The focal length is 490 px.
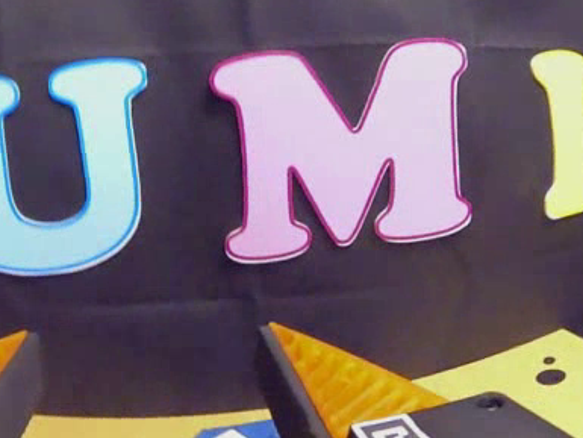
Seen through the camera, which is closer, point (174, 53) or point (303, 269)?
point (174, 53)

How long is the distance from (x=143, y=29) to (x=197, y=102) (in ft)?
0.41

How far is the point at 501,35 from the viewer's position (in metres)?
0.66

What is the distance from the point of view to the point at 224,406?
2.371 ft

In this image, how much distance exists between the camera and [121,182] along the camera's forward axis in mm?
577

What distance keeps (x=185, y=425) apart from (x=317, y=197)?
43.7 cm

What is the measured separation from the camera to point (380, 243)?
0.68m

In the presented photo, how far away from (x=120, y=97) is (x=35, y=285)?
0.32 meters

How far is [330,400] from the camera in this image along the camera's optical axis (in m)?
0.11

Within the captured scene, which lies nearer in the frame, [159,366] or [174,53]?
[174,53]

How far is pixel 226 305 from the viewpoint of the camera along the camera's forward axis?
2.167 feet

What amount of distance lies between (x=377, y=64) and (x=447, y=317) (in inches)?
17.66

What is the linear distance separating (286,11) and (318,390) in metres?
0.57

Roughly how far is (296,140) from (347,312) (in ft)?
0.97

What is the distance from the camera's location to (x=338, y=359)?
0.13 meters

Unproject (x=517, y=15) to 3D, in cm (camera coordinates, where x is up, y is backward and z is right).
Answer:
(32.8, -65.8, 38.8)

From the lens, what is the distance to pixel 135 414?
2.296ft

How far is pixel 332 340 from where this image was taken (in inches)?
28.14

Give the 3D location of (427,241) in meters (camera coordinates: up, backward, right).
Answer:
(-0.044, -0.697, 0.202)

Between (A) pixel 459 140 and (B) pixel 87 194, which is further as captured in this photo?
(A) pixel 459 140

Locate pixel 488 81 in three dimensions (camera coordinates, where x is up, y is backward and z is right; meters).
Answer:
(0.209, -0.662, 0.307)
